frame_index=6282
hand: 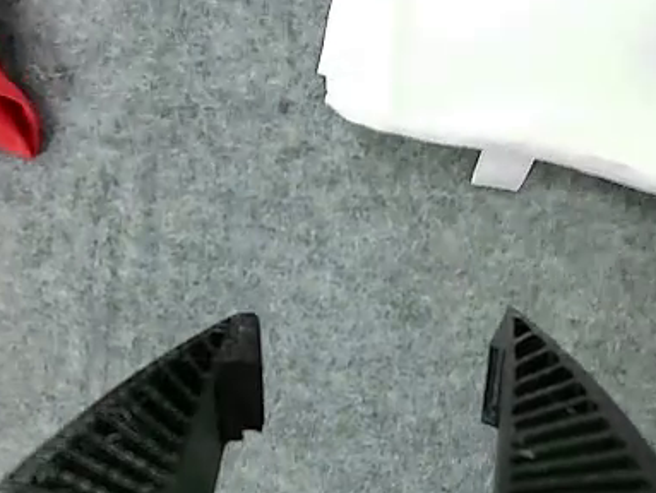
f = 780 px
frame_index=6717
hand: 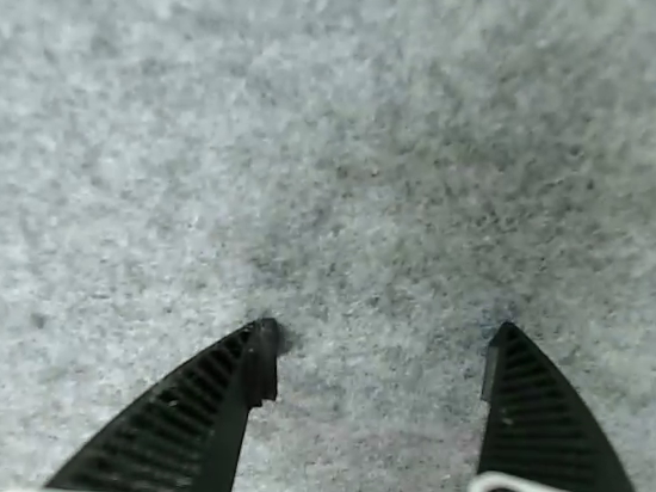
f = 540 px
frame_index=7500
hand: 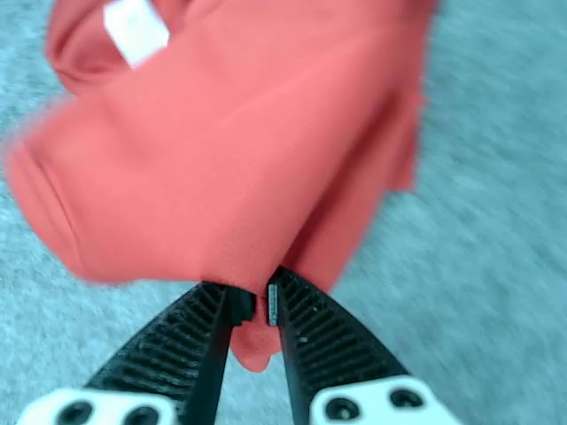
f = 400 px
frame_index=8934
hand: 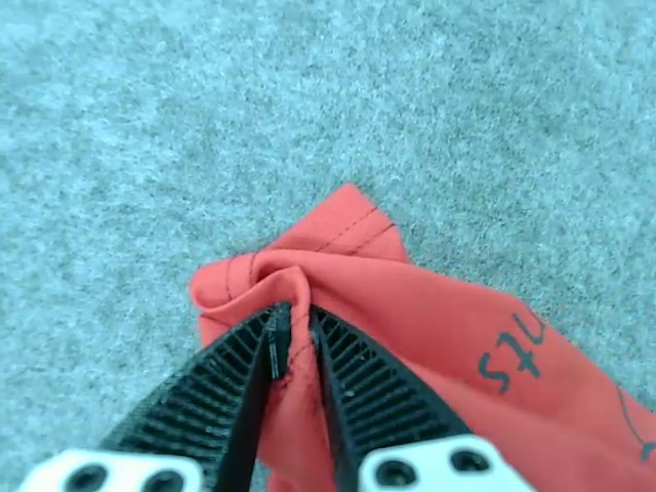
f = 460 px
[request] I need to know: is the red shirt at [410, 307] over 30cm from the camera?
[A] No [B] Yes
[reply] [A] No
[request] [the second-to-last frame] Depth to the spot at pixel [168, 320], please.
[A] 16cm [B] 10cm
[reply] [B] 10cm
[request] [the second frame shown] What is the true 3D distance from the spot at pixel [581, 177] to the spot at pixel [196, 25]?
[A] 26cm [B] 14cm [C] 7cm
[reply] [C] 7cm
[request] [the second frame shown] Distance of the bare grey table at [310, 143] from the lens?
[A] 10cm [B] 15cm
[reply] [A] 10cm
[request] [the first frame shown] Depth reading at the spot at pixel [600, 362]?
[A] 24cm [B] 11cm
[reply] [A] 24cm
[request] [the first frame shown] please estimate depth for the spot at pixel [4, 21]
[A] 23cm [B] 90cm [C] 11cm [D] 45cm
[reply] [A] 23cm
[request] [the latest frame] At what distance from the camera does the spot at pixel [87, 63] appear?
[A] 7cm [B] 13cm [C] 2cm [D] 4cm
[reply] [B] 13cm
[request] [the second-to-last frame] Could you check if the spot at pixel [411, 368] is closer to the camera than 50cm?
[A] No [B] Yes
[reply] [B] Yes
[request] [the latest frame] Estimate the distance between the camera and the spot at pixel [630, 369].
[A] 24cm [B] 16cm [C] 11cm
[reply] [B] 16cm
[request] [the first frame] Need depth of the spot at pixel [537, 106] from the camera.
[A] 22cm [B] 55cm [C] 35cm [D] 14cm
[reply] [A] 22cm
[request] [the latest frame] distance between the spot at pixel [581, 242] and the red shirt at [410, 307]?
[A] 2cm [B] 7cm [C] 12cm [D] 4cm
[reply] [B] 7cm
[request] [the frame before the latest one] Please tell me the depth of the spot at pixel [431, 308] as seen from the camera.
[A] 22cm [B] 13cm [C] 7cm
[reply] [A] 22cm
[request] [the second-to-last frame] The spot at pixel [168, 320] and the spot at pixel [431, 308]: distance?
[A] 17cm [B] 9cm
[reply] [A] 17cm
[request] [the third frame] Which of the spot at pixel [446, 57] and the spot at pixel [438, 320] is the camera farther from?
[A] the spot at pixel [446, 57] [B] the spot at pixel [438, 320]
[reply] [B] the spot at pixel [438, 320]
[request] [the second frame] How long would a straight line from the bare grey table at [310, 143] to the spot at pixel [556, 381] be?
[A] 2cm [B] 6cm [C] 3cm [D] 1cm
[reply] [B] 6cm
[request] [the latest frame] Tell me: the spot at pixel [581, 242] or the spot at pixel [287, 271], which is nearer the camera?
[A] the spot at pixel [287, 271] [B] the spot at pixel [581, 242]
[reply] [A] the spot at pixel [287, 271]
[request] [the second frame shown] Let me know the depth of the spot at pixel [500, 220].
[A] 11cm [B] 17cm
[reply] [A] 11cm
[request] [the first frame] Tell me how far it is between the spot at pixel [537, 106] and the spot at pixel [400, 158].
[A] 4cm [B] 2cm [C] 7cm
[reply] [A] 4cm
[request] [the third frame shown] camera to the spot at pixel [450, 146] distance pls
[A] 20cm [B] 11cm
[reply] [A] 20cm
